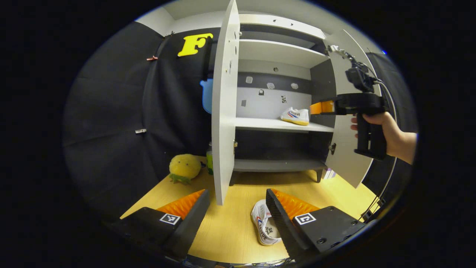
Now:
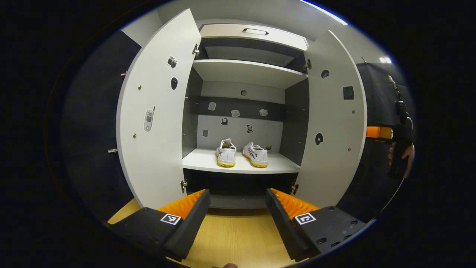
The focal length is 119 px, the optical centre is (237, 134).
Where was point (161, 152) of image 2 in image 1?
[230, 101]
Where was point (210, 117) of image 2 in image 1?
[248, 89]
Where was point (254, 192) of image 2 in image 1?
[293, 156]
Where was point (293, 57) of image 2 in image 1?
[314, 43]
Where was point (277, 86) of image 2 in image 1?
[303, 65]
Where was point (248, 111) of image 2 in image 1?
[282, 84]
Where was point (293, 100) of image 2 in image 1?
[319, 76]
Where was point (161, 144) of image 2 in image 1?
[230, 95]
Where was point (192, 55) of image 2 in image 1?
[238, 34]
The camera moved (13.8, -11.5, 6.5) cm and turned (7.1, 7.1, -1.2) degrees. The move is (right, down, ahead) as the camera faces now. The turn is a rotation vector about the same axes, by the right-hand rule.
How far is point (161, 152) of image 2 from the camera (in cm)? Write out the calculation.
Same point in image 1: (230, 101)
Lens distortion: too large to triangulate
Depth ≈ 25.9 cm
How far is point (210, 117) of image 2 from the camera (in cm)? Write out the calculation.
Same point in image 1: (248, 89)
Lens distortion: too large to triangulate
Depth ≈ 64.8 cm
